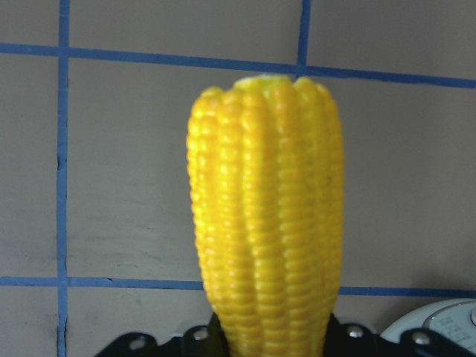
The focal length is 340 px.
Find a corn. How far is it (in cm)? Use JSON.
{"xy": [265, 154], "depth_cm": 9.2}
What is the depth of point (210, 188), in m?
0.100
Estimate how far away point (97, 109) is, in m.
0.350
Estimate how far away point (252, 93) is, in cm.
9.5
